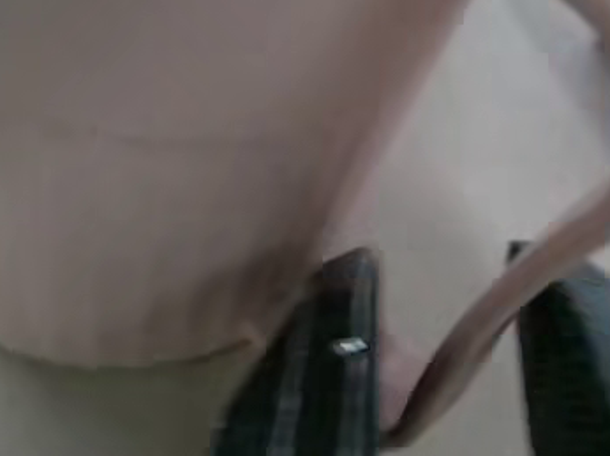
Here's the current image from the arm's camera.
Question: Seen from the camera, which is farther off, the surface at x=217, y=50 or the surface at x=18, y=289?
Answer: the surface at x=18, y=289

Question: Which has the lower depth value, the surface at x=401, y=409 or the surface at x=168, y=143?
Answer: the surface at x=168, y=143

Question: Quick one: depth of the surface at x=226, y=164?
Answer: 2.9 inches

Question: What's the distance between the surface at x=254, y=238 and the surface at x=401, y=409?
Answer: 1.2 inches

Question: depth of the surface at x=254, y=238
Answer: 3.4 inches

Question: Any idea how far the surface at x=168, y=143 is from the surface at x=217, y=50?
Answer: 0.5 inches

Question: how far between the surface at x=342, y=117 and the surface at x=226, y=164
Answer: 0.5 inches

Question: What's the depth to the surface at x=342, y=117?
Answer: 2.9 inches

